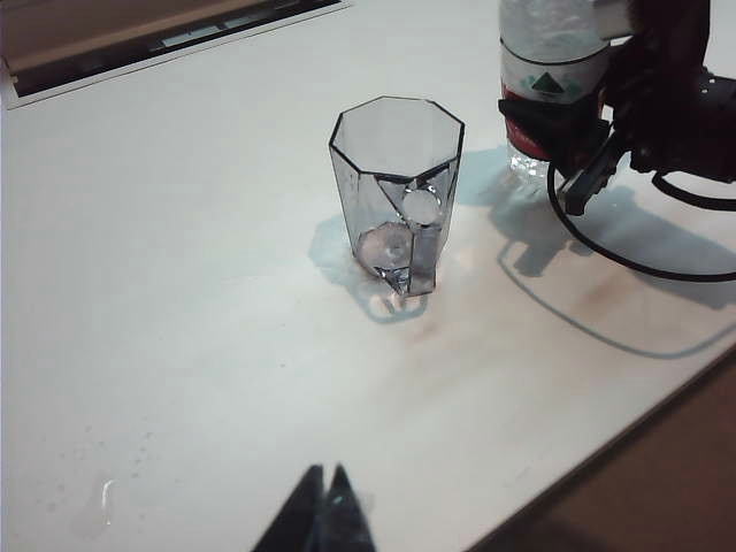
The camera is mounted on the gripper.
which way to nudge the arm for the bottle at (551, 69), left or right right
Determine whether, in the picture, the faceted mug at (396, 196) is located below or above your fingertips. above
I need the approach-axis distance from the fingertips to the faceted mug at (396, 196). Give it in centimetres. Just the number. 20.5
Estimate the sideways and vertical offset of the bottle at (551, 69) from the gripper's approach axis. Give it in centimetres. 11.2 to the right, 3.5 up
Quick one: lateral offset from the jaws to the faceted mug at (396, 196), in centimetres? 1.7 to the right
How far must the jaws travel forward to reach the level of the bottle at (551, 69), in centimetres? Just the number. 27.7
